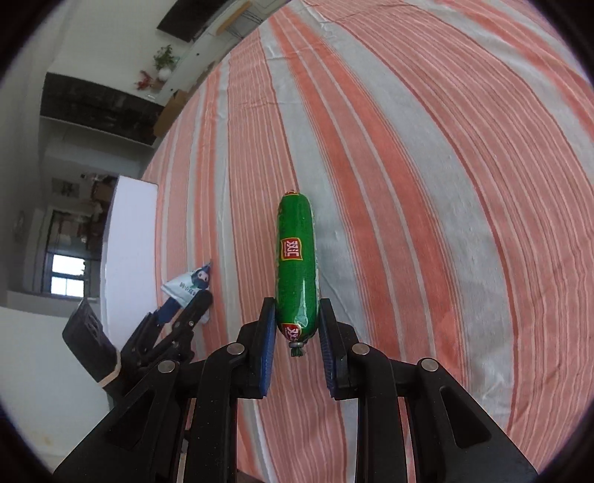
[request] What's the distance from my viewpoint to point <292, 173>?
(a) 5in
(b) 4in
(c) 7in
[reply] (c)
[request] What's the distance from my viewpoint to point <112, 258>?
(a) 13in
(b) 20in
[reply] (a)
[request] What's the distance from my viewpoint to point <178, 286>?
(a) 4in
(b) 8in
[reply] (b)
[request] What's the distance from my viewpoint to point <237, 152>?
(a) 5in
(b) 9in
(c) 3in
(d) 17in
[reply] (b)
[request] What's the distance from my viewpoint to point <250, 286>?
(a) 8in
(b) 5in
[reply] (a)
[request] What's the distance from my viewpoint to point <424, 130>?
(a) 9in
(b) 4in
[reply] (b)
